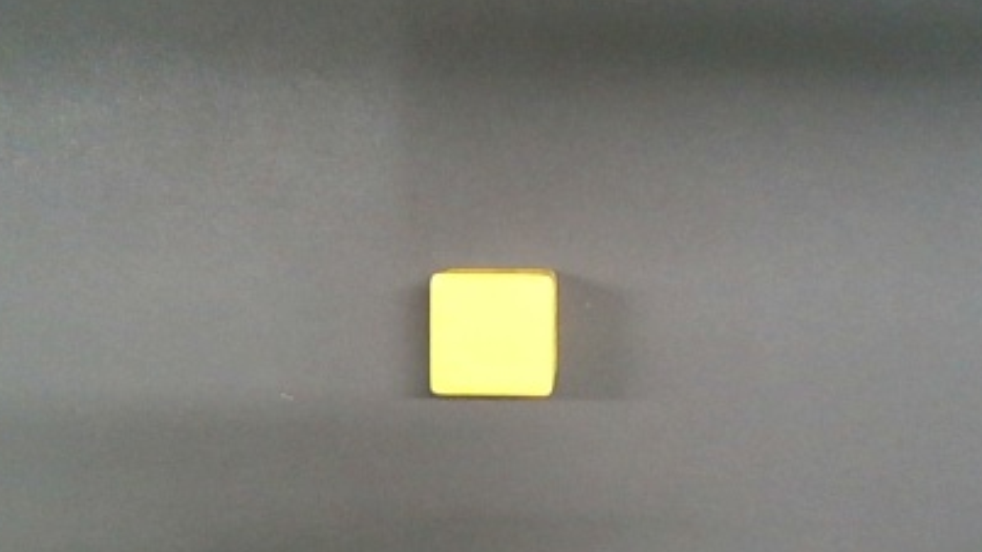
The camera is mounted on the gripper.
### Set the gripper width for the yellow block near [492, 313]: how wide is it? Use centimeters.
5.0cm

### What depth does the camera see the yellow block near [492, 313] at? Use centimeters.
38.3cm

